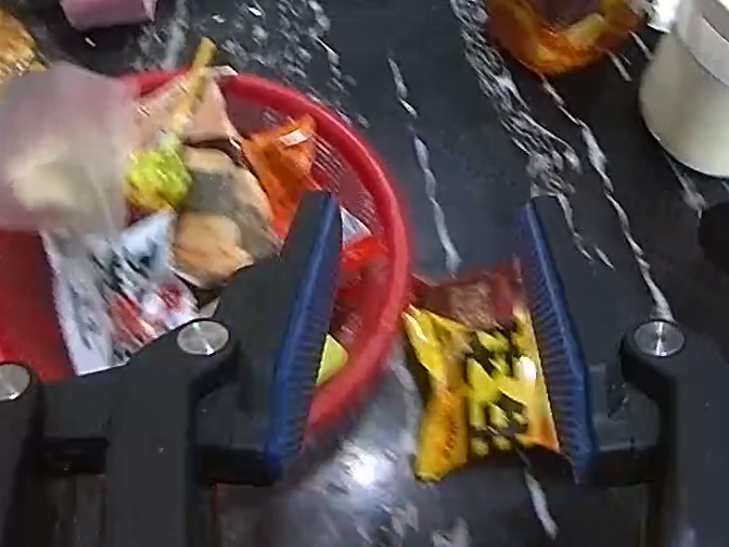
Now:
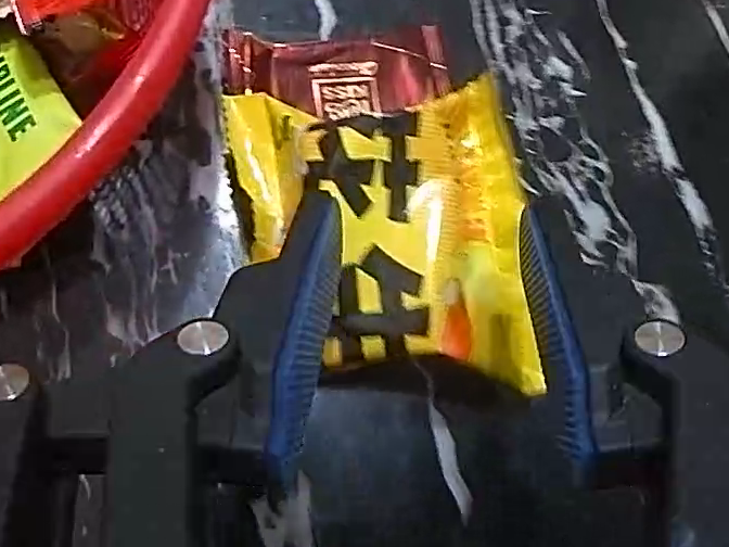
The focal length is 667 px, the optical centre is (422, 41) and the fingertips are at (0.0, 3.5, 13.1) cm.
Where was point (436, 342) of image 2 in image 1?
[534, 438]
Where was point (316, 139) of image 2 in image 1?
[464, 338]
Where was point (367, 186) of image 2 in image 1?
[493, 360]
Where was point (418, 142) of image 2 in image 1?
[518, 334]
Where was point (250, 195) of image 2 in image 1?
[426, 375]
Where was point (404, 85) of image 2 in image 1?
[506, 298]
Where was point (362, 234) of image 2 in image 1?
[492, 385]
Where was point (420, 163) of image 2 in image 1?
[520, 345]
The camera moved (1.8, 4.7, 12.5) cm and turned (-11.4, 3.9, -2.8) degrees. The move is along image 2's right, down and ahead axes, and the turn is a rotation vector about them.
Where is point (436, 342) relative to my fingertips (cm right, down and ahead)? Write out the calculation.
Match in image 1: (534, 438)
Lens distortion: too large to triangulate
Depth by eye ≈ 12.5 cm
Right of the camera ≈ 0.3 cm
Down from the camera ≈ 6.1 cm
Offset = (right, down, depth) − fingertips = (0.3, 6.1, 12.5) − (0.0, 3.5, 13.1) = (0.3, 2.6, -0.6) cm
Would closing now pinch that exact spot? no
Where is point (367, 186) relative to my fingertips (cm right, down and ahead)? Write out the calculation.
Match in image 1: (493, 360)
Lens distortion: too large to triangulate
Depth by eye ≈ 13.7 cm
Right of the camera = (x − centre x) × depth / focal length = (367 − 422) × 13.7 / 667 = -1.1 cm
Down from the camera = (y − centre y) × depth / focal length = (186 − 41) × 13.7 / 667 = 3.0 cm
Offset = (right, down, depth) − fingertips = (-1.1, 3.0, 13.7) − (0.0, 3.5, 13.1) = (-1.1, -0.5, 0.6) cm
Would closing now pinch that exact spot? maybe
